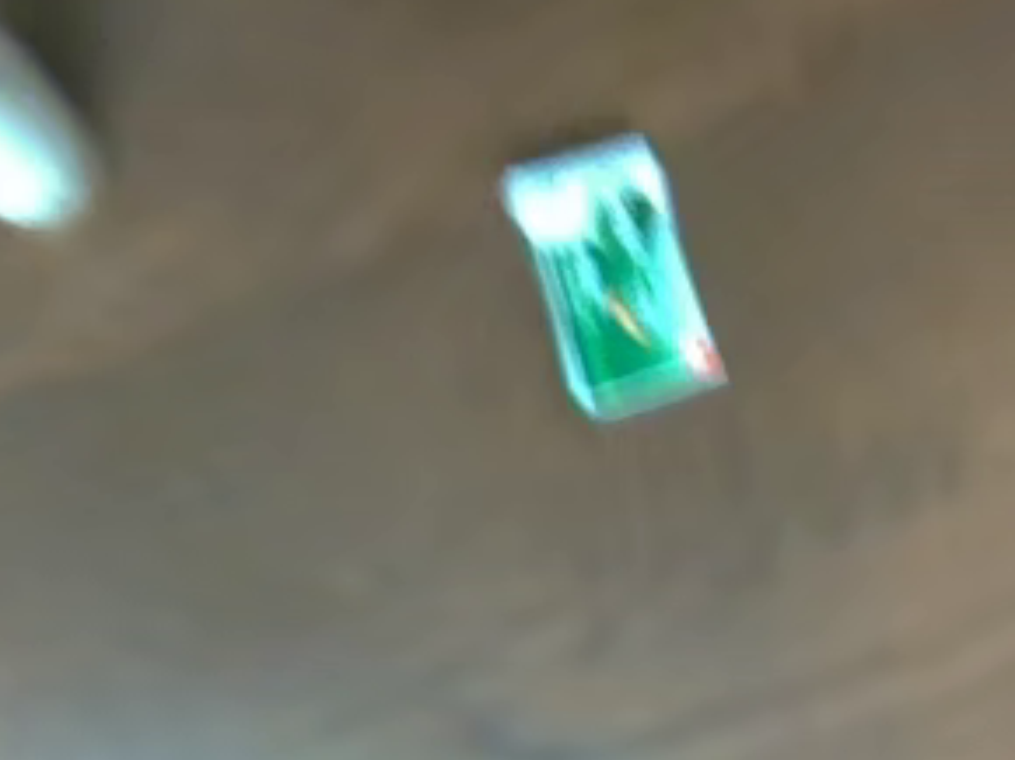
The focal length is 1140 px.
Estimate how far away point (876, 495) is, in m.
0.453
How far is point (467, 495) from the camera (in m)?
0.437
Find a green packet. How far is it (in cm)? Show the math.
Pixel: (589, 197)
Opposite edges: (546, 300), (682, 255)
Span in the image = √((682 − 546)² + (300 − 255)²) = 143 px
Physical span ≈ 5.3 cm
Depth = focal length × physical span / span in the image = 1140 × 5.3 / 143 = 42.3 cm
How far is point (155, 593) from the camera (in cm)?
42.5
